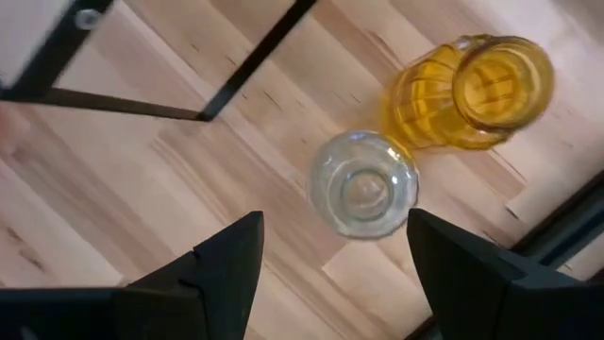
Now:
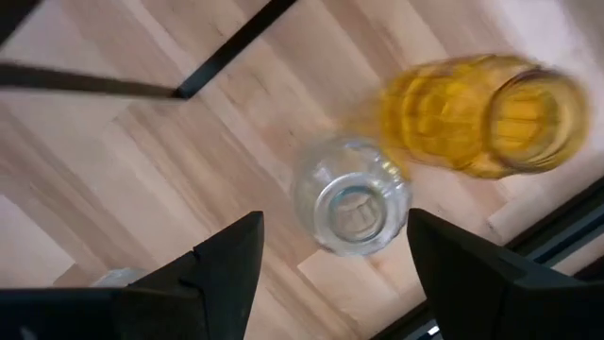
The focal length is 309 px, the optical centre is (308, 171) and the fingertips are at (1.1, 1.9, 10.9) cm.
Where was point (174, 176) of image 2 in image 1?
[204, 192]
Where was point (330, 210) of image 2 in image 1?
[341, 194]
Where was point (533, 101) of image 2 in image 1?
[500, 66]
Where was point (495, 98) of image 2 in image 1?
[464, 69]
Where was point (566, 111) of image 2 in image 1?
[532, 69]
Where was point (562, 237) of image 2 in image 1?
[578, 225]
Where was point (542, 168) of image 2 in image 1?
[517, 127]
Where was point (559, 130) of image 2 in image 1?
[529, 88]
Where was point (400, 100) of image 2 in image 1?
[394, 95]
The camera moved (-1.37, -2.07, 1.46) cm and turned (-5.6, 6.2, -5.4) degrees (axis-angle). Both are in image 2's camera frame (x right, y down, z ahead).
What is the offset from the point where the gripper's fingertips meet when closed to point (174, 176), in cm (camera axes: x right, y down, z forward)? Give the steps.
In image 1: (204, 192)
Lens distortion: small
Corrected for the turn = (204, 192) rotated by (5.6, -6.2, 5.4) degrees = (165, 150)
Disparity in y = 150 - 176 = -26 px
Pixels from centre = 150 - 171 = -21 px
Depth = (focal length × move down - pixels from centre × move ahead) / disparity = (309 × (-2.07) - (-21) × 1.46) / (-26) = (-639.63 - (-30.66)) / (-26) = -608.97 / (-26) = 23.4 cm
Right of the camera = (x - centre x) × depth / focal length = (174 - 308) × 23.4 / 309 = -10.1 cm
Down from the camera = (y - centre y) × depth / focal length = (176 - 171) × 23.4 / 309 = 0.4 cm
Offset = (right, down, depth) - fingertips = (-10.1, 0.4, 23.4) - (1.1, 1.9, 10.9) = (-11.2, -1.5, 12.5) cm
Would the fingertips close on that exact spot? no
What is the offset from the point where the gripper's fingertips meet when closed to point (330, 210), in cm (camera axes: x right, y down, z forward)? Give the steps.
In image 1: (341, 194)
Lens distortion: small
Corrected for the turn = (341, 194) rotated by (5.6, -6.2, 5.4) degrees = (307, 165)
Disparity in y = 165 - 210 = -45 px
Pixels from centre = 165 - 171 = -6 px
Depth = (focal length × move down - pixels from centre × move ahead) / disparity = (309 × (-2.07) - (-6) × 1.46) / (-45) = (-639.63 - (-8.76)) / (-45) = -630.87 / (-45) = 14.0 cm
Right of the camera = (x - centre x) × depth / focal length = (330 - 308) × 14.0 / 309 = 1.0 cm
Down from the camera = (y - centre y) × depth / focal length = (210 - 171) × 14.0 / 309 = 1.8 cm
Offset = (right, down, depth) - fingertips = (1.0, 1.8, 14.0) - (1.1, 1.9, 10.9) = (-0.1, -0.1, 3.1) cm
Would the fingertips close on that exact spot? no
